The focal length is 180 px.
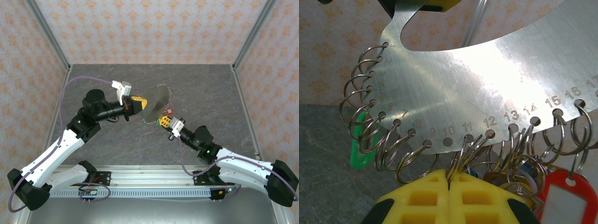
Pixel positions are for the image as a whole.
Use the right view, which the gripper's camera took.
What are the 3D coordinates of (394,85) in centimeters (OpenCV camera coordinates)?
(-3.0, -1.4, 9.9)

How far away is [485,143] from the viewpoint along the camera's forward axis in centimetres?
8.1

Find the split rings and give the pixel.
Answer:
(463, 152)

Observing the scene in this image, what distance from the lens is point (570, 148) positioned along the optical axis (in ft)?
1.844

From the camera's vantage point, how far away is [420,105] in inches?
3.62

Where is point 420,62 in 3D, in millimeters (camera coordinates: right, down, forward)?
(-16, -26, 99)

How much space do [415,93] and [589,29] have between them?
3.41 inches

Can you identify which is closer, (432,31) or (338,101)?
(338,101)

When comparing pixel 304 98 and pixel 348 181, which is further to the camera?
pixel 304 98

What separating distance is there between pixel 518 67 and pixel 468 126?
0.120 ft

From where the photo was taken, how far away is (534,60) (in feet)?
0.278

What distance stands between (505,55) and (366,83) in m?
0.076

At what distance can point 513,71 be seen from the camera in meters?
0.086

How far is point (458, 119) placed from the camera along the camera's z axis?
3.39 inches

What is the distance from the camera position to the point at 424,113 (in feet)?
0.297

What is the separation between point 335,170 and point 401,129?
14.83 inches

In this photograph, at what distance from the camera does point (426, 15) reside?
70.7cm

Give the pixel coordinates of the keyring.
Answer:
(473, 151)

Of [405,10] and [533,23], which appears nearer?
[533,23]
